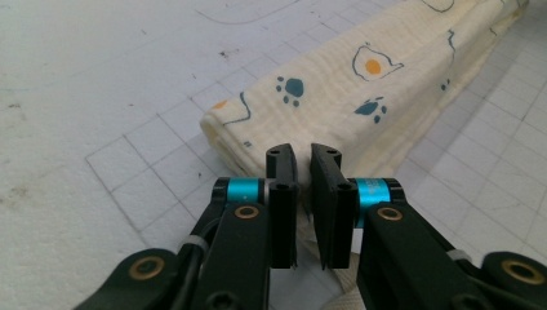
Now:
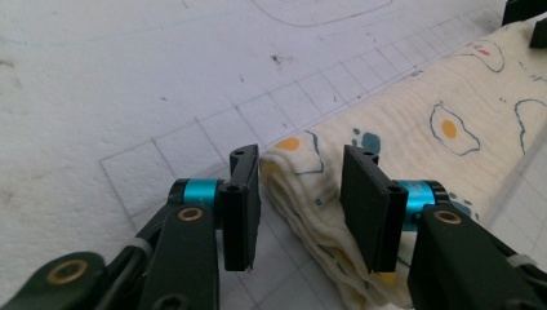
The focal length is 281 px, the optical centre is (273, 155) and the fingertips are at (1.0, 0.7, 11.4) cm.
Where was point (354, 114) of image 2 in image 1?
[280, 68]
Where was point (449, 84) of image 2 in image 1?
[380, 27]
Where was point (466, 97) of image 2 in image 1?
[398, 37]
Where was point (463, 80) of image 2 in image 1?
[398, 22]
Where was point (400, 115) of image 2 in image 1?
[324, 60]
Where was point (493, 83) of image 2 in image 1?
[434, 23]
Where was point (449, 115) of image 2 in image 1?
[375, 55]
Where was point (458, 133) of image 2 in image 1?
[383, 69]
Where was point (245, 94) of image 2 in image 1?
[198, 87]
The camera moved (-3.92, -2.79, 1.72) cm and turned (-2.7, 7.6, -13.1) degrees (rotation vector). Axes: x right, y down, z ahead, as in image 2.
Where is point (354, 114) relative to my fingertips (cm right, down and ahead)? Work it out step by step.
Match in image 1: (280, 68)
Lens distortion: small
With the camera's turn undone = (280, 68) rotated by (2.7, -7.6, 13.1) degrees = (264, 53)
Shift in x = 264 - 354 = -90 px
Pixels from centre = 264 - 273 = -9 px
Depth = (focal length * move right - pixels from centre * move ahead) / shift = (281 * (-3.92) - (-9) * 1.72) / (-90) = (-1101.52 - (-15.48)) / (-90) = -1086.04 / (-90) = 12.1 cm
Right of the camera = (x - centre x) * depth / focal length = (354 - 273) * 12.1 / 281 = 3.5 cm
Down from the camera = (y - centre y) * depth / focal length = (114 - 155) * 12.1 / 281 = -1.8 cm
From the fingertips = (right, down, depth) - fingertips = (3.5, -1.8, 12.1) - (1.0, 0.7, 11.4) = (2.5, -2.5, 0.7) cm
If I closed now, would that point be between the fingertips? no
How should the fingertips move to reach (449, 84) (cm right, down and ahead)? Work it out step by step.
Match in image 1: (380, 27)
Lens distortion: small
With the camera's turn undone = (380, 27) rotated by (2.7, -7.6, 13.1) degrees = (368, 40)
Shift in x = 368 - 449 = -81 px
Pixels from centre = 368 - 273 = 95 px
Depth = (focal length * move right - pixels from centre * move ahead) / shift = (281 * (-3.92) - 95 * 1.72) / (-81) = (-1101.52 - 163.4) / (-81) = -1264.92 / (-81) = 15.6 cm
Right of the camera = (x - centre x) * depth / focal length = (449 - 273) * 15.6 / 281 = 9.8 cm
Down from the camera = (y - centre y) * depth / focal length = (84 - 155) * 15.6 / 281 = -3.9 cm
From the fingertips = (right, down, depth) - fingertips = (9.8, -3.9, 15.6) - (1.0, 0.7, 11.4) = (8.8, -4.6, 4.2) cm
If I closed now, would that point be between the fingertips? no
